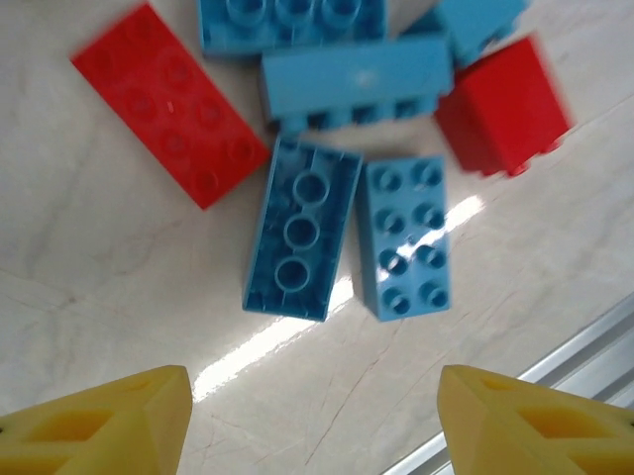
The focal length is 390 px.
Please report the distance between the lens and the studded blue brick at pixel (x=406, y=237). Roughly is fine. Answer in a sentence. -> From the viewpoint of this photo, the studded blue brick at pixel (x=406, y=237) is 15 cm away.
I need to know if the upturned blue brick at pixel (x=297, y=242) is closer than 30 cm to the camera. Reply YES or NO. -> YES.
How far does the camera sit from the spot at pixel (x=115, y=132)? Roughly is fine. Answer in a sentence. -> The depth of the spot at pixel (x=115, y=132) is 14 cm.
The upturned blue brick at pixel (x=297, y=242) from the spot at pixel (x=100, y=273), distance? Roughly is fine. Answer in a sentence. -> The actual distance between the upturned blue brick at pixel (x=297, y=242) and the spot at pixel (x=100, y=273) is close to 8 cm.
